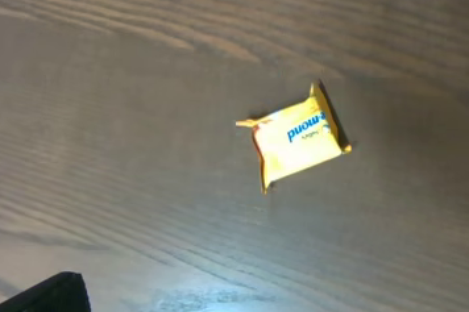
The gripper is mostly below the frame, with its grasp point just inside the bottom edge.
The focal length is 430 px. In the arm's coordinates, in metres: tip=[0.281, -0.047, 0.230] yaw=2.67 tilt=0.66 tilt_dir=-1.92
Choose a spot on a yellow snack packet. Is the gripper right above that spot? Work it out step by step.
Yellow snack packet: pixel (294, 133)
Where the gripper would land: (308, 251)
Offset right in the picture ≈ -0.009 m
Offset up in the picture ≈ 0.086 m
Picture right, in the arm's axes = (cos(yaw), sin(yaw)) = (cos(2.67), sin(2.67)) = (-0.891, 0.454)
Picture up, in the arm's axes = (-sin(yaw), cos(yaw)) = (-0.454, -0.891)
Move = offset right × picture right + offset up × picture up = -0.009 × (-0.891, 0.454) + 0.086 × (-0.454, -0.891) = (-0.031, -0.081) m
Goal = tip + move = (0.281, -0.047) + (-0.031, -0.081) = (0.250, -0.128) m
Distance to move = √((-0.031)² + (-0.081)²) = 0.087 m
Lined up (within 0.02 m)? 0.087 ≥ 0.02, so no
